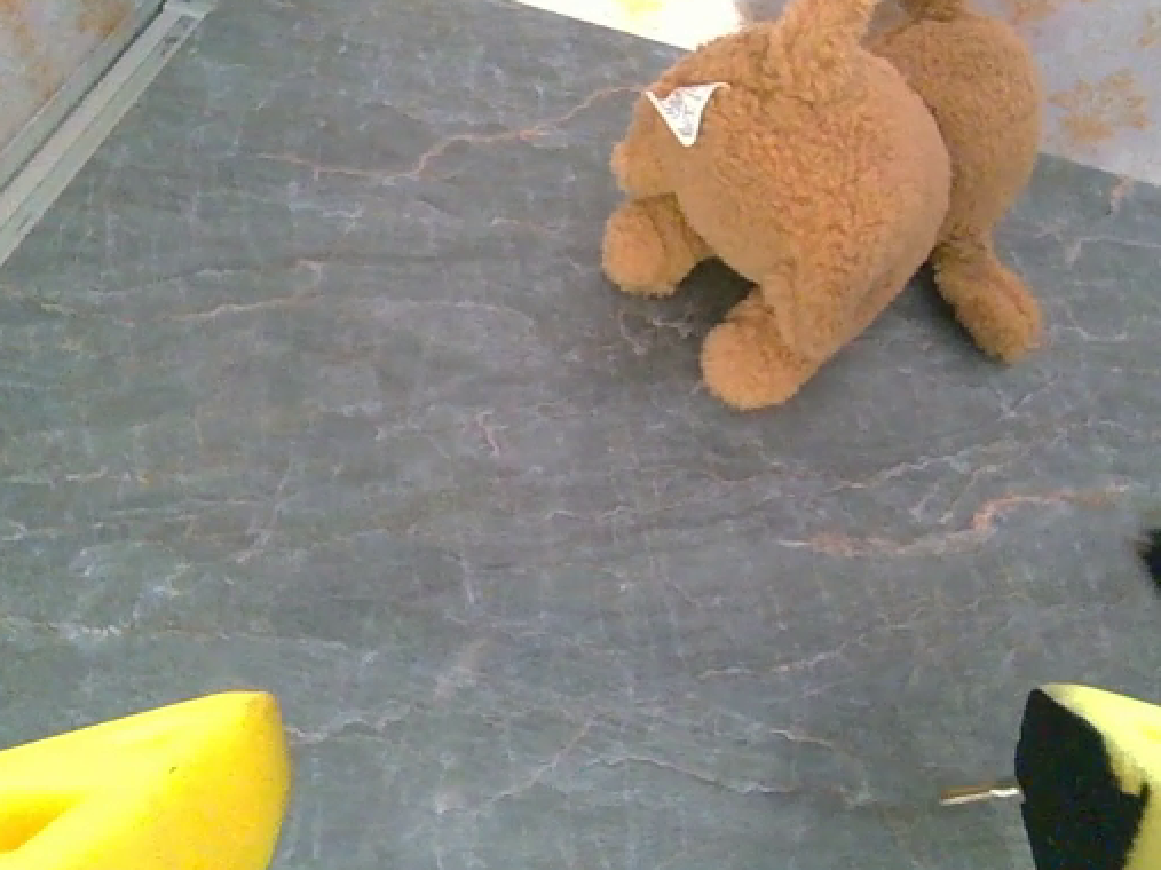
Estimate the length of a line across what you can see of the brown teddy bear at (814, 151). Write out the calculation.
Physical span: about 20.7 cm
Endpoints: (621, 187), (1038, 110)
Apparent span = sqrt((1038 - 621)^2 + (187 - 110)^2) = 424 px
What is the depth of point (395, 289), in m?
0.418
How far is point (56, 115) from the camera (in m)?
0.470
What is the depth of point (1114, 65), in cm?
51.4
